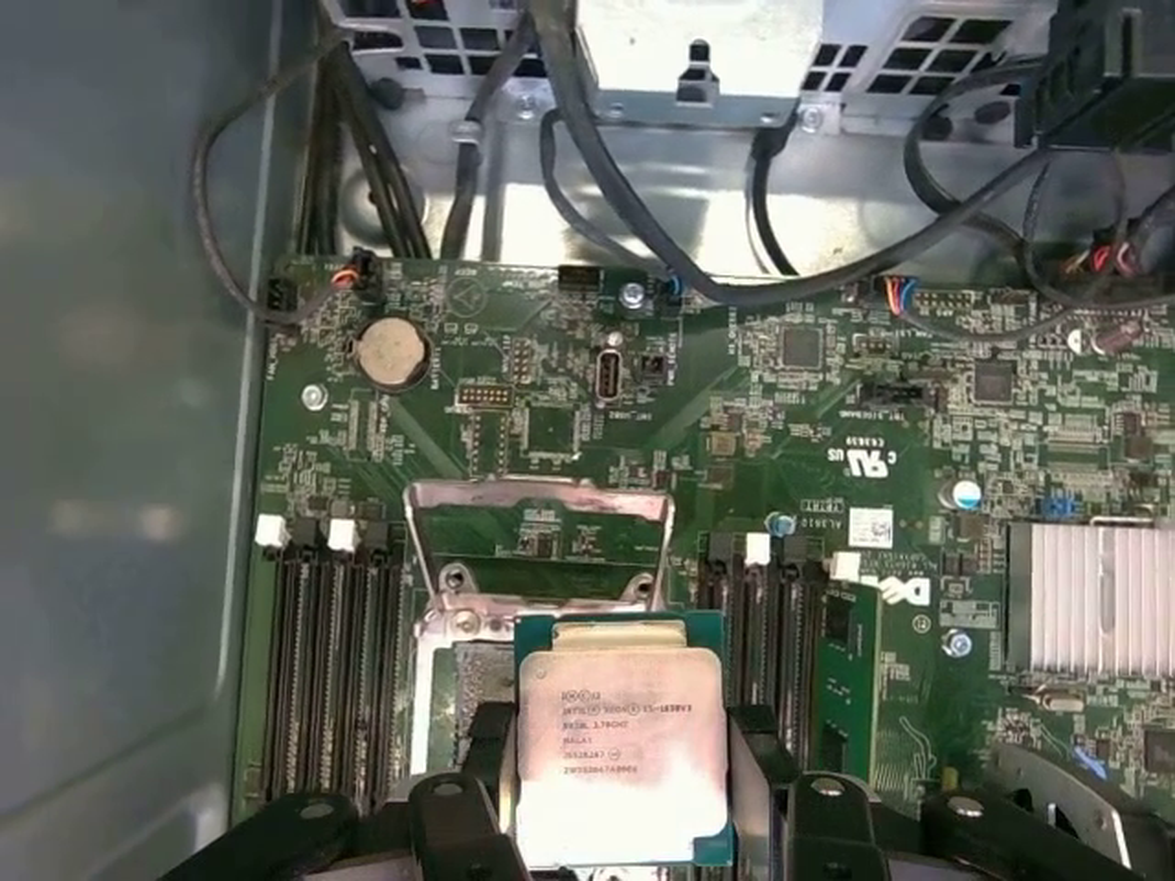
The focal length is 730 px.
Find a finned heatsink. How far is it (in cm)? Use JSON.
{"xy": [1091, 604], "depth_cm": 20.5}
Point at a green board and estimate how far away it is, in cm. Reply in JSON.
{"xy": [748, 417], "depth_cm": 21.8}
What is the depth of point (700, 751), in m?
0.149
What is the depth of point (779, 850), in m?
0.109
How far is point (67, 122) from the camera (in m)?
0.139
